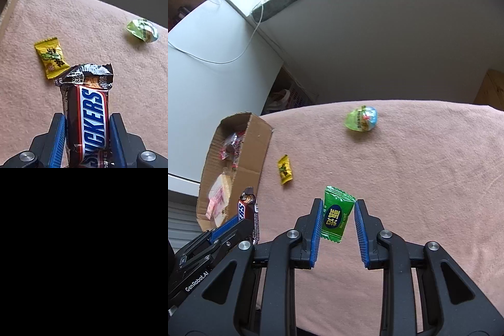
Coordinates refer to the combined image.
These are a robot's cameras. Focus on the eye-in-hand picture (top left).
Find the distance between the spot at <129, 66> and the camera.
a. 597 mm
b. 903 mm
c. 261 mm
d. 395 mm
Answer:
c. 261 mm
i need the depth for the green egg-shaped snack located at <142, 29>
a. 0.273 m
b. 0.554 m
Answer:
a. 0.273 m
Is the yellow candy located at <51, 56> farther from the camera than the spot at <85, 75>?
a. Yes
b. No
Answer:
a. Yes
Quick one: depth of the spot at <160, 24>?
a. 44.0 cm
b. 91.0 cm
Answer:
b. 91.0 cm
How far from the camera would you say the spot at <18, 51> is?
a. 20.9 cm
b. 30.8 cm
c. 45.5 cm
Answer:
a. 20.9 cm
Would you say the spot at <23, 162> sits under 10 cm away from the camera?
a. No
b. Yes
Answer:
b. Yes
